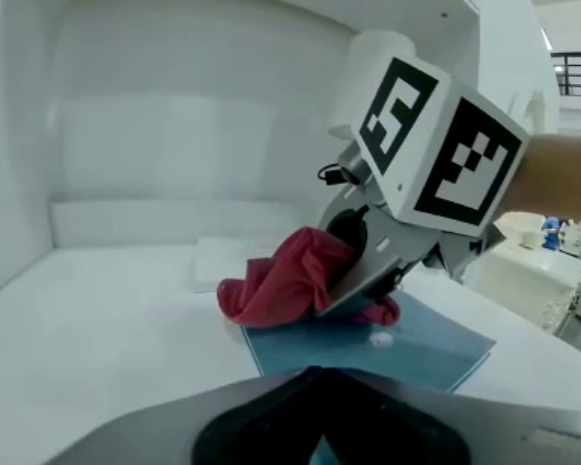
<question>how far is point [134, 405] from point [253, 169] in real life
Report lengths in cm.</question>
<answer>41.9</answer>
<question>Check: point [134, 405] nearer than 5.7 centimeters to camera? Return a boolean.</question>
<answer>False</answer>
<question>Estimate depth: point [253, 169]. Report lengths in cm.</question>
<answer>45.4</answer>
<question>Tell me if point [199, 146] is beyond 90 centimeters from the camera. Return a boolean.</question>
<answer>False</answer>
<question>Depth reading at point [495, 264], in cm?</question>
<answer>65.7</answer>
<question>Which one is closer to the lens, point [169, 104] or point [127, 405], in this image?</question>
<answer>point [127, 405]</answer>
